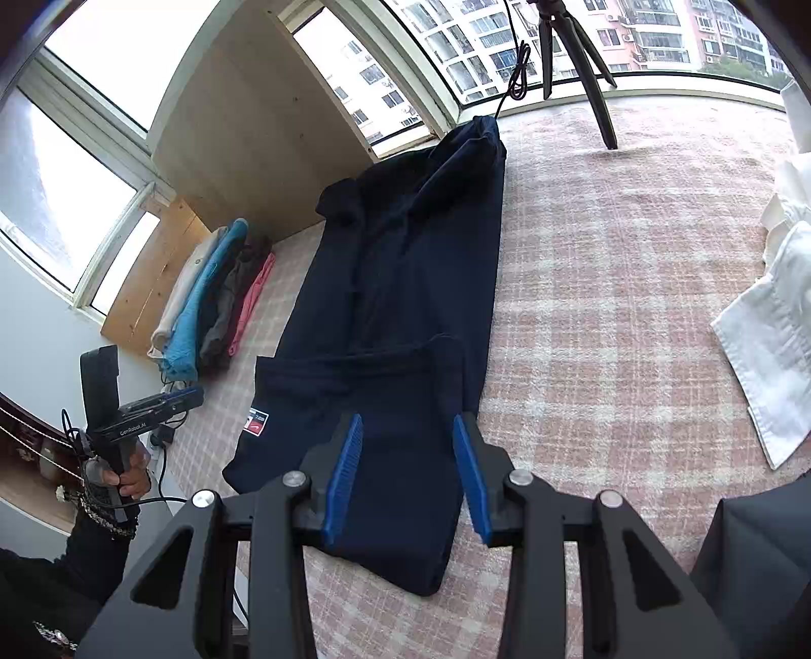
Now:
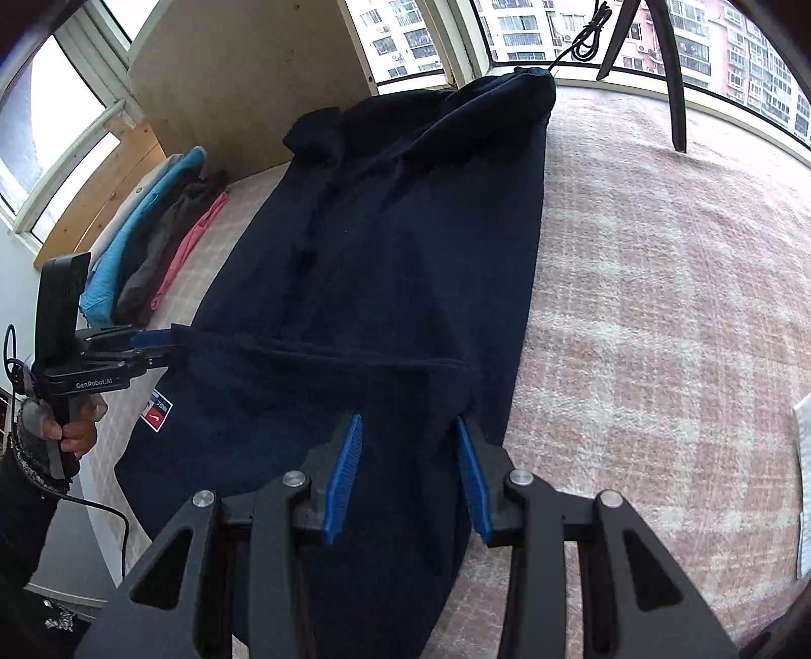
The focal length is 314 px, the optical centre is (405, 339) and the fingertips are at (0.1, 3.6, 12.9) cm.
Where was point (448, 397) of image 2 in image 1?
[449, 358]
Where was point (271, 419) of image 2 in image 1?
[345, 407]
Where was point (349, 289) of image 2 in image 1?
[386, 314]
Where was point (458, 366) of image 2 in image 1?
[453, 342]
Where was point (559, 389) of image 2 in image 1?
[516, 344]
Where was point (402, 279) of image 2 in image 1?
[418, 301]
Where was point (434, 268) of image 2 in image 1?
[434, 290]
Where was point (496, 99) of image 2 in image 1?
[461, 161]
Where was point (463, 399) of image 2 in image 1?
[457, 358]
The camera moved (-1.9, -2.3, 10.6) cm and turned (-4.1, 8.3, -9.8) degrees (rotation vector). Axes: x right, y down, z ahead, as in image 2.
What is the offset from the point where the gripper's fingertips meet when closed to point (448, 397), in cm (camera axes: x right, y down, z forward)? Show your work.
Match in image 1: (449, 358)
Lens distortion: small
Corrected for the turn = (449, 358) rotated by (4.1, -8.3, 9.8) degrees = (401, 339)
Shift in y = 339 - 397 = -58 px
Pixels from centre = 339 - 339 = 0 px
Depth = (focal length · move down - pixels from centre · move ahead) / shift = (314 · (-2.3) - 0 · 10.6) / (-58) = (-722.2 - 0) / (-58) = -722.2 / (-58) = 12.5 cm
Right of the camera = (x - centre x) · depth / focal length = (448 - 405) · 12.5 / 314 = 1.7 cm
Down from the camera = (y - centre y) · depth / focal length = (397 - 339) · 12.5 / 314 = 2.3 cm
Offset = (right, down, depth) - fingertips = (1.7, 2.3, 12.5) - (0.1, 3.6, 12.9) = (1.6, -1.3, -0.4) cm
Between the fingers? maybe
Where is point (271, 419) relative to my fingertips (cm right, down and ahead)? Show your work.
Match in image 1: (345, 407)
Lens distortion: too large to triangulate
Depth by eye ≈ 16.0 cm
Right of the camera ≈ -7.5 cm
Down from the camera ≈ 4.5 cm
Offset = (right, down, depth) - fingertips = (-7.5, 4.5, 16.0) - (0.1, 3.6, 12.9) = (-7.6, 0.9, 3.1) cm
Between the fingers? no
